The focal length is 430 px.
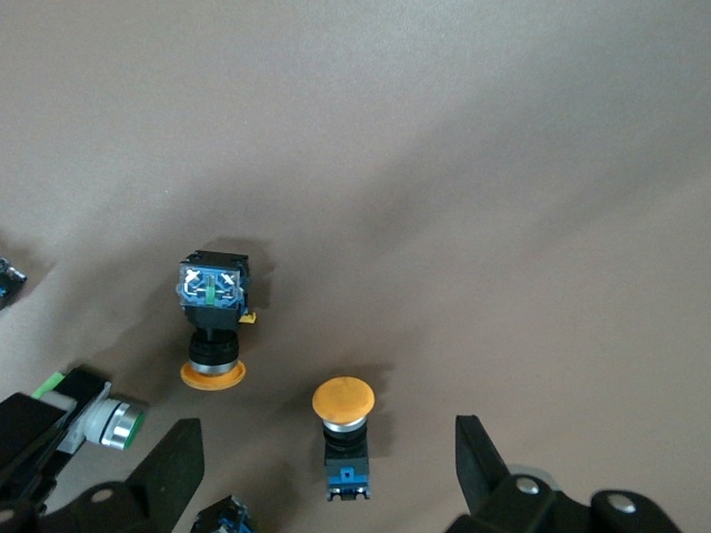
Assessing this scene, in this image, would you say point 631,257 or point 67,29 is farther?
point 631,257

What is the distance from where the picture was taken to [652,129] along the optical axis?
0.802 feet

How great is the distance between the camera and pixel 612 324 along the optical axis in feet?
0.941

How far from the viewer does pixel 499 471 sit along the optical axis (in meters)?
0.114

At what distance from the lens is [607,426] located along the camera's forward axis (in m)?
0.316

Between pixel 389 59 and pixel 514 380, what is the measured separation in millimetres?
223

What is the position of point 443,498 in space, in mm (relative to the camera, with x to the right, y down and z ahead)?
(67, 180, 335)

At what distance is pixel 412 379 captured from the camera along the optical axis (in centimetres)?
29.7

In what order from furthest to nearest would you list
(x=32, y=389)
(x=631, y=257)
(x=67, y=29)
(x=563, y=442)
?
(x=563, y=442), (x=32, y=389), (x=631, y=257), (x=67, y=29)

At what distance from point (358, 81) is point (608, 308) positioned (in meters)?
0.215

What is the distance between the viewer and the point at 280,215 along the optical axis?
0.839 feet

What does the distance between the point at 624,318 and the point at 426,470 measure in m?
0.179

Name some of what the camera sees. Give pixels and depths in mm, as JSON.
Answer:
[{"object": "white-grey green button", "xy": [94, 414], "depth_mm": 261}]

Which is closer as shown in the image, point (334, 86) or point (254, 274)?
point (334, 86)

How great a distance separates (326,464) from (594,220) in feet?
0.744

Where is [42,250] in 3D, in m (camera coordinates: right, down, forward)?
(-0.192, -0.011, 0.259)

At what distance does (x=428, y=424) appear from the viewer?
310mm

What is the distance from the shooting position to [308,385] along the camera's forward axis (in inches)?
11.68
